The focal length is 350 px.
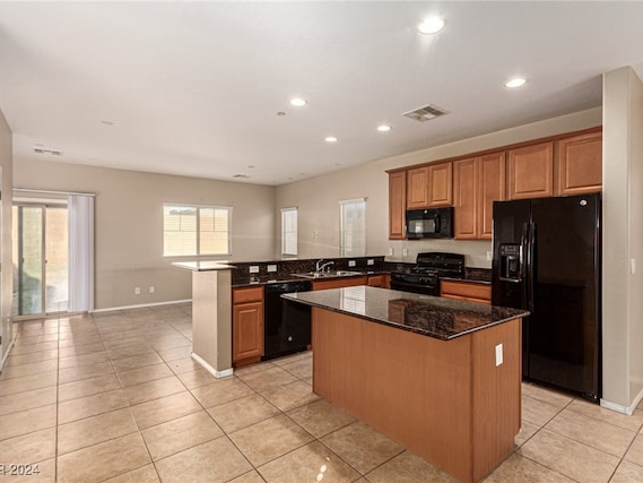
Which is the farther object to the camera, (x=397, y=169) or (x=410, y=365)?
(x=397, y=169)

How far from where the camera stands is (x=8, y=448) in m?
2.38

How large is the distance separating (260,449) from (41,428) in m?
1.66

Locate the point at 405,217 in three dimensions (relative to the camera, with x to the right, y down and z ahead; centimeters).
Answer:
(123, -35, 506)

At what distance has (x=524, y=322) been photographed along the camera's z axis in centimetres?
319

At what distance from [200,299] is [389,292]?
2122 millimetres

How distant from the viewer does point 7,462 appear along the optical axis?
2.24 m

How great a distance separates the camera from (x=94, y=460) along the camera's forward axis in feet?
7.29

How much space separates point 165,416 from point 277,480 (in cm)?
122

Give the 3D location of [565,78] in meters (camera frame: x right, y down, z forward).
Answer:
(2.03, -1.35, 2.82)

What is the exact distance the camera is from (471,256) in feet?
15.2

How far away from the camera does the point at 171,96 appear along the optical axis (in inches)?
131

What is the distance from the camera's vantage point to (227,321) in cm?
359

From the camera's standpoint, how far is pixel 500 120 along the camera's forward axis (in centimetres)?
387

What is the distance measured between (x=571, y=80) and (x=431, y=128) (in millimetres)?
1540

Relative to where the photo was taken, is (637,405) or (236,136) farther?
(236,136)

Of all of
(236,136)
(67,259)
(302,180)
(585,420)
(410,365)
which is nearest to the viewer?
(410,365)

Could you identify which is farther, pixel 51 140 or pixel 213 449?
pixel 51 140

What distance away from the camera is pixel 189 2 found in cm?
199

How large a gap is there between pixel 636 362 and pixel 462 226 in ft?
7.05

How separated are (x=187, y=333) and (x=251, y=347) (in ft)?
6.00

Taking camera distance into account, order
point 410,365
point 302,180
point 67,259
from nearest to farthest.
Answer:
1. point 410,365
2. point 67,259
3. point 302,180

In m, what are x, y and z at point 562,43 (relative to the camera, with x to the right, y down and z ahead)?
(1.63, -1.34, 2.30)
